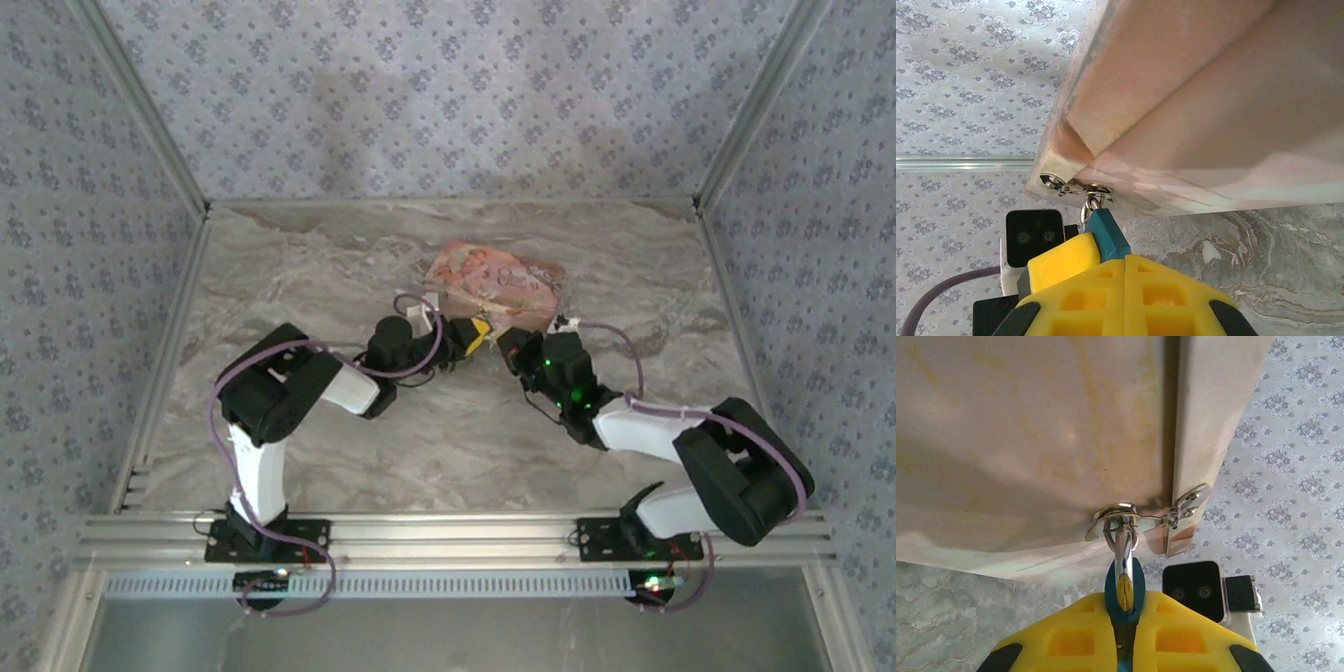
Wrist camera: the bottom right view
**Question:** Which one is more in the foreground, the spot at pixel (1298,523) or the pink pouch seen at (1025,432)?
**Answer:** Of the two, the spot at pixel (1298,523) and the pink pouch seen at (1025,432), the one nearest the camera is the pink pouch seen at (1025,432).

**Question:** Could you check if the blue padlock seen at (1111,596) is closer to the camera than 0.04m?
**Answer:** No

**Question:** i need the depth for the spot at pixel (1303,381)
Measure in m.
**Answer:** The spot at pixel (1303,381) is at a depth of 0.610m.

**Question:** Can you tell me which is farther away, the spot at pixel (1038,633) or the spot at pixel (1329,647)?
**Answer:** Checking the spot at pixel (1038,633) against the spot at pixel (1329,647), the farther from the camera turns out to be the spot at pixel (1329,647).

